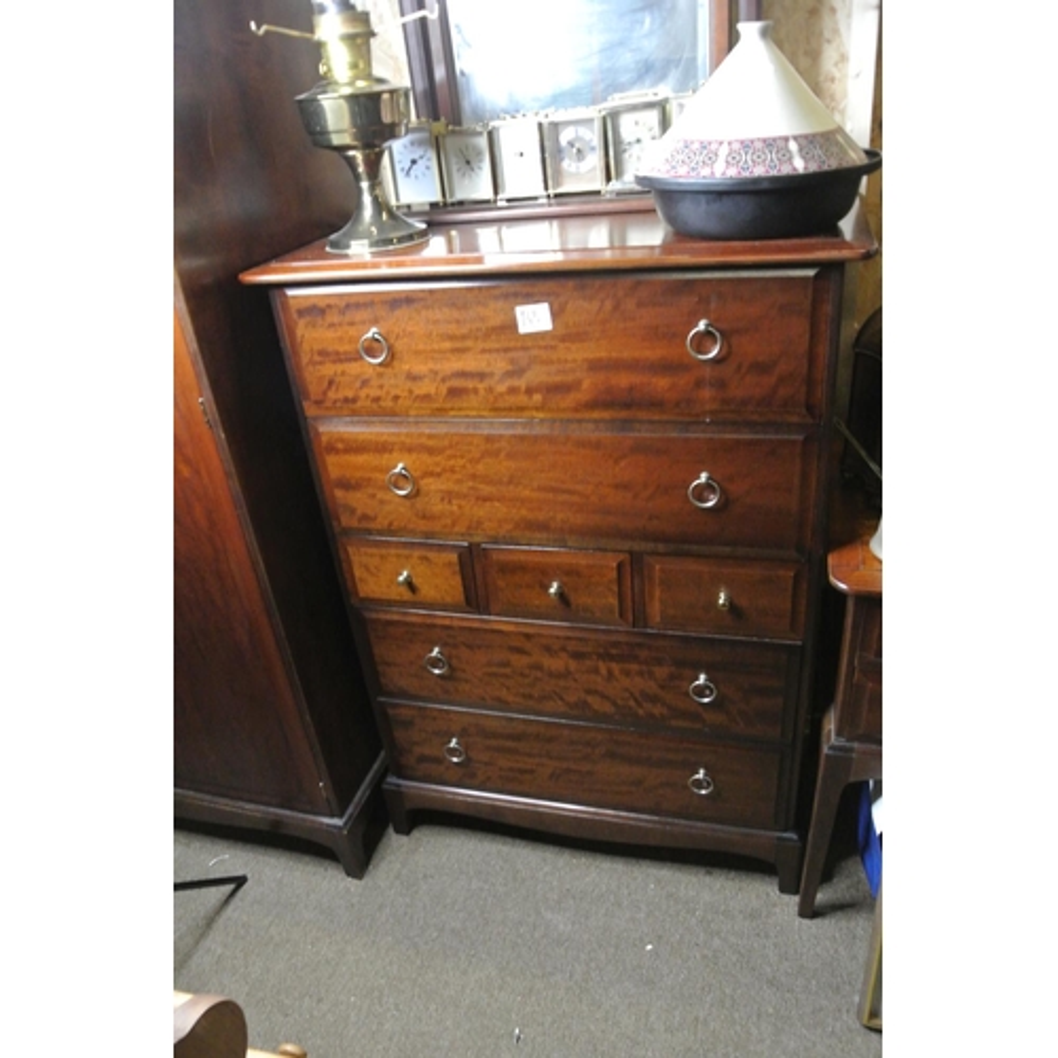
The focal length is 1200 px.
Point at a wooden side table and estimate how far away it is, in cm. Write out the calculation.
Location: (849, 705)
Edge pixels: (807, 917), (870, 532)
Span in pixels = √((870 - 807)² + (917 - 532)²) = 390 px
True span ≈ 61.5 cm
Distance = focal length · true span / span in pixels = 1200 · 61.5 / 390 = 189.2 cm
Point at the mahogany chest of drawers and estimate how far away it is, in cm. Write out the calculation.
Location: (578, 517)
Edge pixels: (508, 225), (661, 841)
Span in pixels = √((661 - 508)² + (841 - 225)²) = 635 px
True span ≈ 101.0 cm
Distance = focal length · true span / span in pixels = 1200 · 101.0 / 635 = 190.9 cm
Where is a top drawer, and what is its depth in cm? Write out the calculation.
Location: (566, 345)
Edge pixels: (286, 345), (824, 345)
Span in pixels = 824 - 286 = 538 px
True span ≈ 79.5 cm
Distance = focal length · true span / span in pixels = 1200 · 79.5 / 538 = 177.3 cm
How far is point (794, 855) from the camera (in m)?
2.134
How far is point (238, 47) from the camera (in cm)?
187.6
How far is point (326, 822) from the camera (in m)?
2.275
